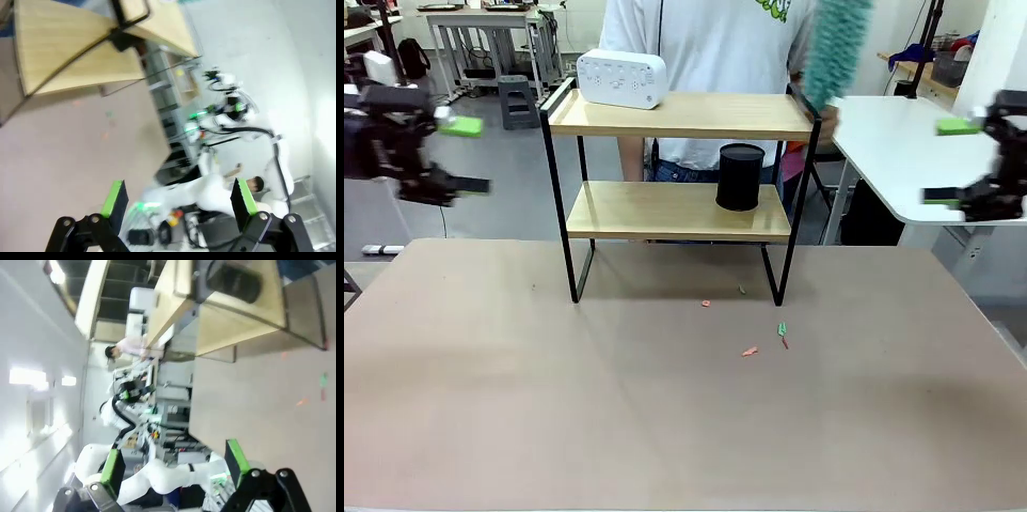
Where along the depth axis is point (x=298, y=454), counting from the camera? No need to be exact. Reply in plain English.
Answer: As far as I can tell, point (x=298, y=454) is 0.4 m from the camera.
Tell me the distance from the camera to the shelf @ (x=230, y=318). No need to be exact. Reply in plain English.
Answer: The estimated depth of the shelf @ (x=230, y=318) from the camera is 0.4 m.
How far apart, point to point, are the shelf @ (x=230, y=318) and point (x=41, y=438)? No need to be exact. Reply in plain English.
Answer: The estimated distance from point (x=41, y=438) to the shelf @ (x=230, y=318) is 3.4 m.
